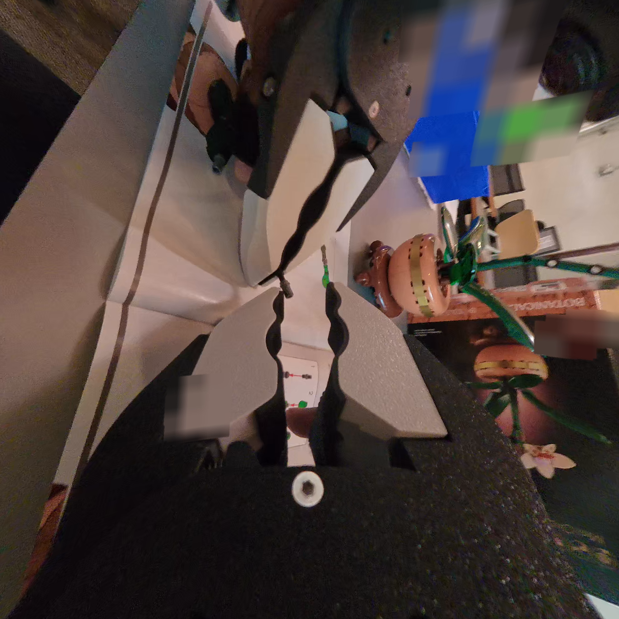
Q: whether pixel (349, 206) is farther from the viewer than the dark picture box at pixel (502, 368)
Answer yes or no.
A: No.
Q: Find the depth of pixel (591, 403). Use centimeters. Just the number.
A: 24.1
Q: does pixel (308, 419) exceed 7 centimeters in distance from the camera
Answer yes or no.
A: Yes.
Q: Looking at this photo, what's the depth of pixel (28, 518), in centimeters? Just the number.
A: 8.2
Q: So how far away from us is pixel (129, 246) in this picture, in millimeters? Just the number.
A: 111
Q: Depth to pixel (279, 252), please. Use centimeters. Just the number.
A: 13.8
